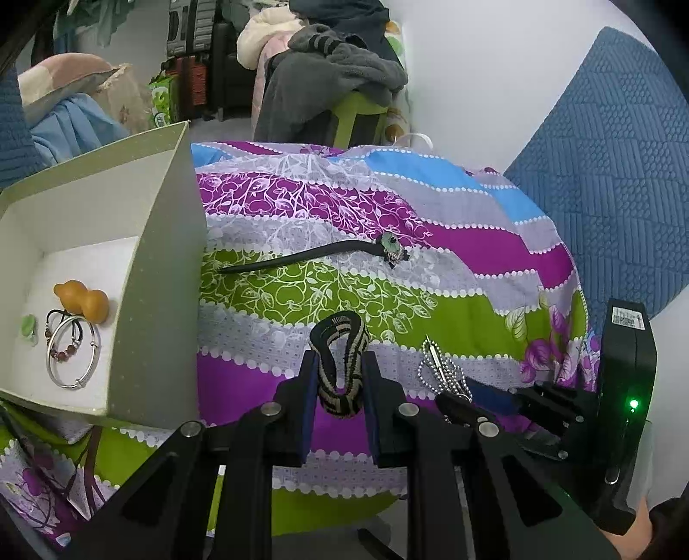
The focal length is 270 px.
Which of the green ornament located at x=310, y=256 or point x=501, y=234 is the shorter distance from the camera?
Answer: The green ornament located at x=310, y=256.
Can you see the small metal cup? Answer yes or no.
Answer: No.
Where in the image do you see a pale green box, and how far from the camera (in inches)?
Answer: x=172, y=259, 4.7 inches
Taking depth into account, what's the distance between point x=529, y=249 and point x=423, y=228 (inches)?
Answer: 8.0 inches.
